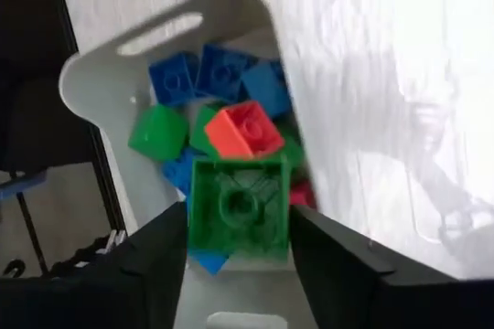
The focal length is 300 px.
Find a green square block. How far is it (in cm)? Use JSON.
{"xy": [157, 137], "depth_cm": 21.5}
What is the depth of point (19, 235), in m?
1.75
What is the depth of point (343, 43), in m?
0.18
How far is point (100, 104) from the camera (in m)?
0.21
